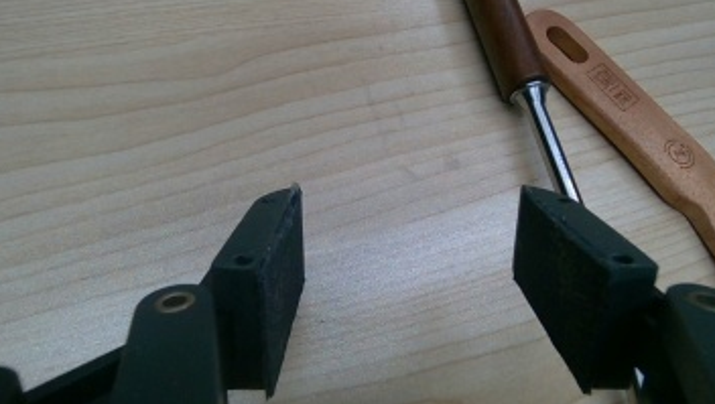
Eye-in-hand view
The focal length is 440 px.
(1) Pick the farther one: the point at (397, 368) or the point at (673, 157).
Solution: The point at (673, 157) is more distant.
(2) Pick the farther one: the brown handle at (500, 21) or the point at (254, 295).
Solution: The brown handle at (500, 21) is more distant.
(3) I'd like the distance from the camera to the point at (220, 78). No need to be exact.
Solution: Depth: 0.16m.
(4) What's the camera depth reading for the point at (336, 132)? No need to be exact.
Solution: Its depth is about 0.15m.
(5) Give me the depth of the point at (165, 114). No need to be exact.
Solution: It's about 0.15m away.
